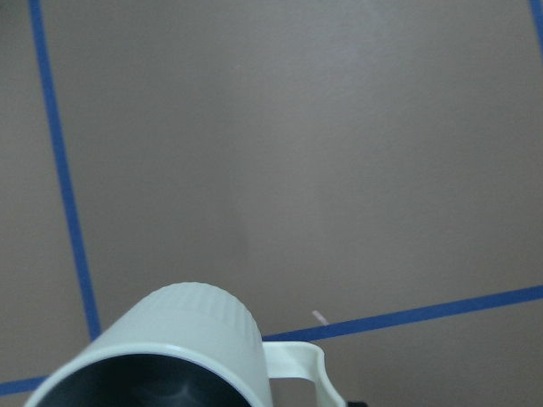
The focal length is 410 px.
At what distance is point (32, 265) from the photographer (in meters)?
0.331

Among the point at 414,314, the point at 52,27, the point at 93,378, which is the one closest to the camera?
the point at 93,378

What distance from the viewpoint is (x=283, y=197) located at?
323 mm

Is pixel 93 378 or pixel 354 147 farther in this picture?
pixel 354 147

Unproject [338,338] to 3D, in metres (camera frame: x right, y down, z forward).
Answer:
(0.051, 0.104, 0.316)

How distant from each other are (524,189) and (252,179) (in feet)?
0.687

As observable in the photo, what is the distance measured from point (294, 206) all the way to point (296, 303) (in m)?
0.076

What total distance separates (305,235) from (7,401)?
272 millimetres

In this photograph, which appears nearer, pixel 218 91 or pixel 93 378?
pixel 93 378

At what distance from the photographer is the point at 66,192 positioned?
33.2cm

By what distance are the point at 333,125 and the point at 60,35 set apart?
0.236 meters

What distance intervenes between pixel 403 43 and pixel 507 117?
9.9cm

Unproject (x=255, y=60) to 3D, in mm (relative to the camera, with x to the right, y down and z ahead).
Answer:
(-13, -114, 328)

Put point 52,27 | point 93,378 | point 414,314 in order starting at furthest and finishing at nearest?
point 52,27 > point 414,314 > point 93,378

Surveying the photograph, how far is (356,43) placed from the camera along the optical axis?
0.324 metres

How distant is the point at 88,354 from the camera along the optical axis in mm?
124

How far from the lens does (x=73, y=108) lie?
33.5 centimetres

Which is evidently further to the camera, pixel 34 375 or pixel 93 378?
pixel 34 375

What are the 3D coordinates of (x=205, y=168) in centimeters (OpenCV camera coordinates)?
(-5.3, -2.8, 32.7)

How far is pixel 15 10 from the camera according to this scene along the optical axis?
0.341 meters

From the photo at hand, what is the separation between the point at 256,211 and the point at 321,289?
7.9cm

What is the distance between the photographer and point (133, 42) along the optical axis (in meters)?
0.334

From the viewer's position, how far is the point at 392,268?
1.036 feet
